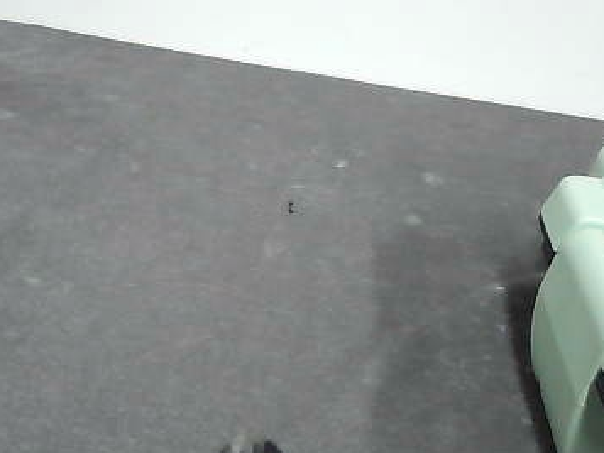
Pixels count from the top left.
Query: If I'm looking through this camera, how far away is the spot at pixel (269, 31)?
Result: 71.0 cm
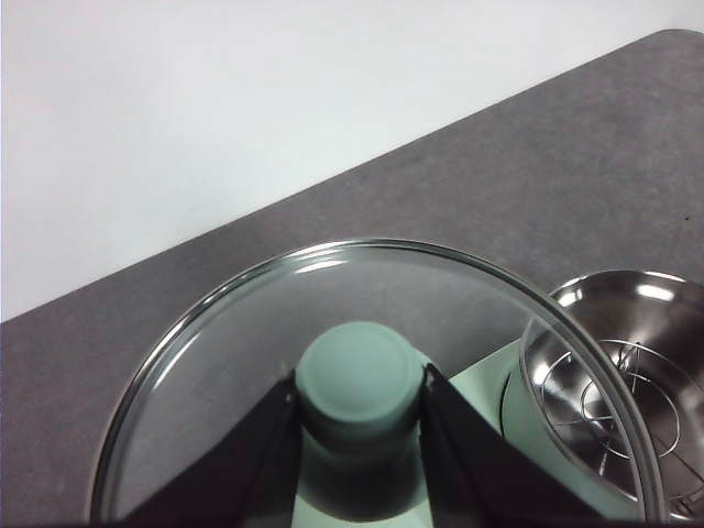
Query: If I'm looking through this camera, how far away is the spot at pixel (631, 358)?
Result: 35.0 cm
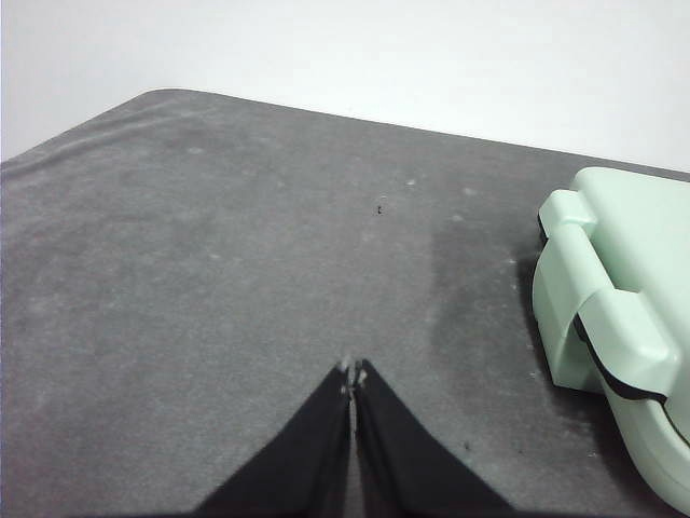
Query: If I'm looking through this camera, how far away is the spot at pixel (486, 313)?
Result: 34.9 cm
